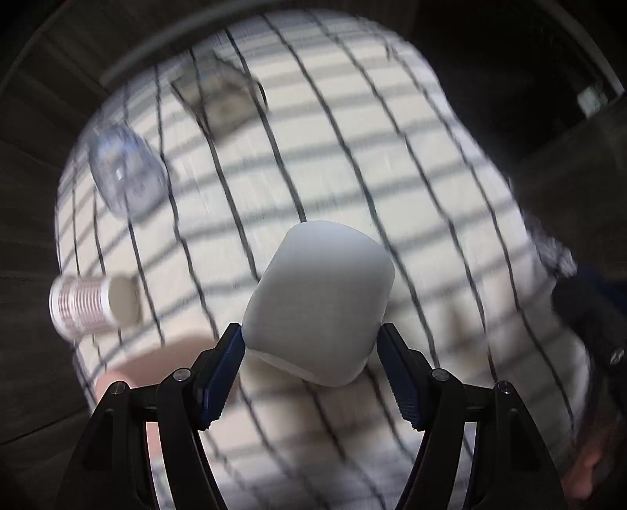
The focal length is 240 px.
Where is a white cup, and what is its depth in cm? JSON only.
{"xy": [314, 312], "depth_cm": 10.7}
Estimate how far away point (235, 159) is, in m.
0.201
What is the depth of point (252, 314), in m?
0.114
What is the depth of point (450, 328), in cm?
18.0
